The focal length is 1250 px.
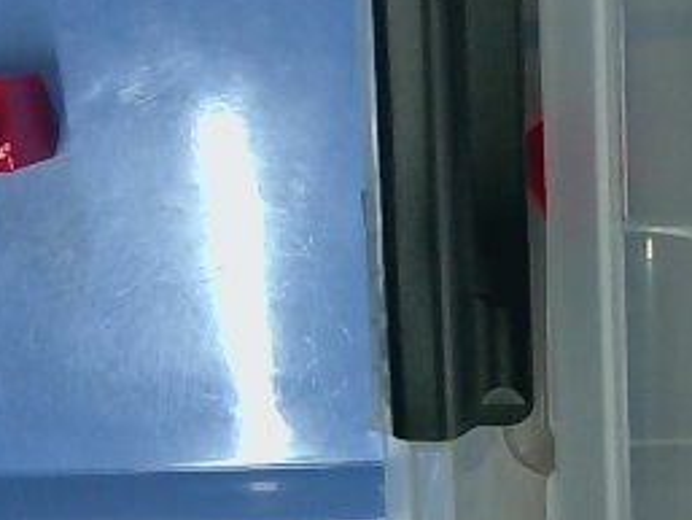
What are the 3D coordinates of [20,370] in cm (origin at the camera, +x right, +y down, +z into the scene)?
(-11.8, 4.0, 46.8)

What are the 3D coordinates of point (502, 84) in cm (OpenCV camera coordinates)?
(3.4, -3.8, 26.6)

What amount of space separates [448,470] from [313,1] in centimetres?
20.6

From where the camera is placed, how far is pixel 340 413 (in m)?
0.459

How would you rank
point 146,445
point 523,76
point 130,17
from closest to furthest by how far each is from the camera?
point 523,76
point 130,17
point 146,445

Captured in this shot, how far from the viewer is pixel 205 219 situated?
1.479ft

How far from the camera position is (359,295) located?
451 millimetres

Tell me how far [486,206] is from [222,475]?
0.751ft

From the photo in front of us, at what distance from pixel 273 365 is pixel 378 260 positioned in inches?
7.56

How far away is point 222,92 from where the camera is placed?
0.442 meters

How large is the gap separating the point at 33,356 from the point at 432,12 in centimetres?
26.1

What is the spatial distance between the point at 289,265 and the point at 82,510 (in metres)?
0.115

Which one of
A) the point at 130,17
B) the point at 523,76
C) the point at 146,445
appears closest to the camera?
the point at 523,76

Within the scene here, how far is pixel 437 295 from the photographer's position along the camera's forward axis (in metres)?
0.270

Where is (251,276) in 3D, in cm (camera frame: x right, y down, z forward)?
(-3.3, 0.6, 45.3)

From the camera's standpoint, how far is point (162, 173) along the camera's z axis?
0.450 m

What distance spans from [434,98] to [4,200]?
0.789 ft

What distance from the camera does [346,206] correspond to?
44.5 centimetres

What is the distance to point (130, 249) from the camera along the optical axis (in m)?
0.456

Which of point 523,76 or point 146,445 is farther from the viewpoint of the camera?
point 146,445

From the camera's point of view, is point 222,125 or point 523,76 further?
point 222,125

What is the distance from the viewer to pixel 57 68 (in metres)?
0.446
